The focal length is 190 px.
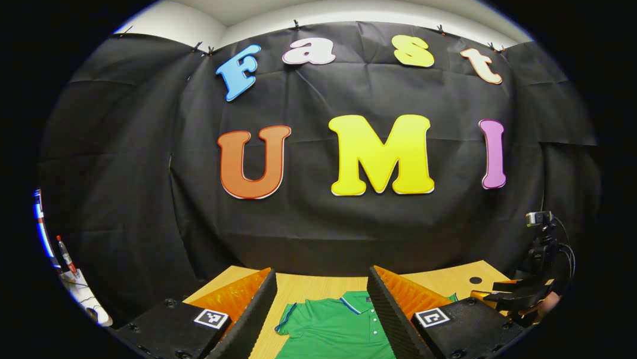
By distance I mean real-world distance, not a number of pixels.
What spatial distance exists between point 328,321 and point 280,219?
1.306 feet

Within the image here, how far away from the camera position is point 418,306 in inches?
2.81

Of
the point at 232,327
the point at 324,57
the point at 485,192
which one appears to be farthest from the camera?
the point at 324,57

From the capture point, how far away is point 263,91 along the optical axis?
26.31 inches

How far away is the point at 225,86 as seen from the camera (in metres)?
0.700

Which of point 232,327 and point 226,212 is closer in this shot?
point 232,327

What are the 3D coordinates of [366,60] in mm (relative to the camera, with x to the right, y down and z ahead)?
(180, -539, 594)

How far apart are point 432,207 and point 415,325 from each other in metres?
0.591

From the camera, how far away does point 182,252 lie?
620 millimetres

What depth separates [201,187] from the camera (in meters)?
0.660

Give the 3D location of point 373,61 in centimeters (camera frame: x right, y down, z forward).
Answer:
(20.6, -52.7, 58.9)

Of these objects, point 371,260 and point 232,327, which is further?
point 371,260

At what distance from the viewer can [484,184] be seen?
482 mm

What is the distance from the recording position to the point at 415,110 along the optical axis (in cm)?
56.5

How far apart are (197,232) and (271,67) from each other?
0.845 meters

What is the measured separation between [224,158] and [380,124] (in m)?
0.585

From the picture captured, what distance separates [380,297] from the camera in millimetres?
99

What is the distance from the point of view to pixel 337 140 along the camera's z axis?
1.995ft

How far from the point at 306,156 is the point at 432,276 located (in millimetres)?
639

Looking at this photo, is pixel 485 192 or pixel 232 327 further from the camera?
pixel 485 192

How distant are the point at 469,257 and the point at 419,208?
1.134 feet

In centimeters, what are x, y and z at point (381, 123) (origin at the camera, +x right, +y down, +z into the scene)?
(20.5, -21.2, 58.4)

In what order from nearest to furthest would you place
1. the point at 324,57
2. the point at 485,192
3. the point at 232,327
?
the point at 232,327, the point at 485,192, the point at 324,57
